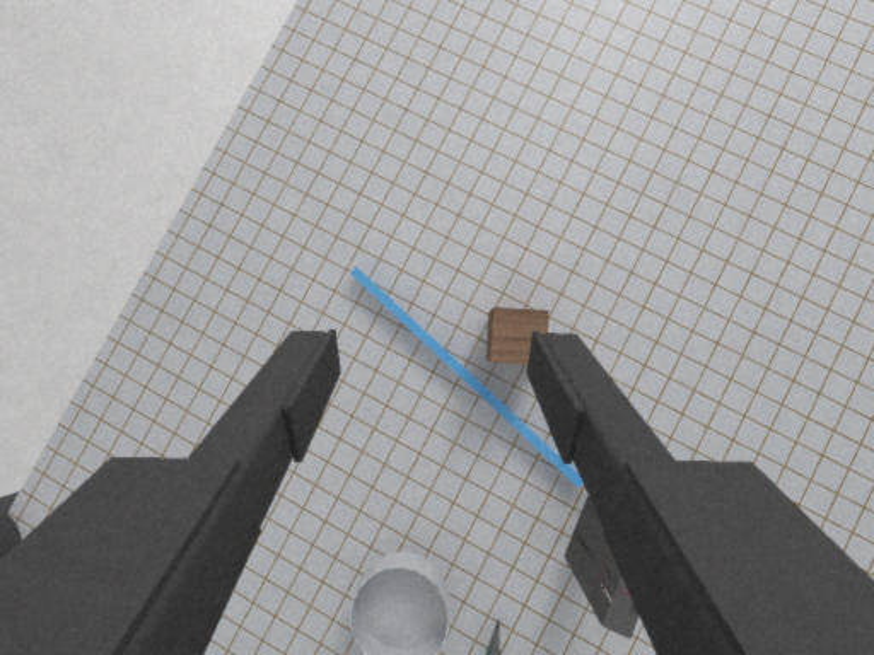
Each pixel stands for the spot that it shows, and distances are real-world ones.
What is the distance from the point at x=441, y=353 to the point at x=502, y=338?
0.07 metres.

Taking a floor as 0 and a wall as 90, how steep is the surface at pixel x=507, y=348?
0 degrees.

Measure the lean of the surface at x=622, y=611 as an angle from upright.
90 degrees.

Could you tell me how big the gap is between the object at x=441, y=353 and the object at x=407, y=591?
0.15 metres.

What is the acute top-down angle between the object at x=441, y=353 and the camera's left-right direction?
43 degrees.

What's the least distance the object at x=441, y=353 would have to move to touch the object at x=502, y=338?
0.02 metres.

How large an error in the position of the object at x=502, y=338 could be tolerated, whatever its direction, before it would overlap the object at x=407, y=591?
0.19 metres.

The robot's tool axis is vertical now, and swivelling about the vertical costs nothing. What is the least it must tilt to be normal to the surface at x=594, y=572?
90 degrees.

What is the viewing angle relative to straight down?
5 degrees.

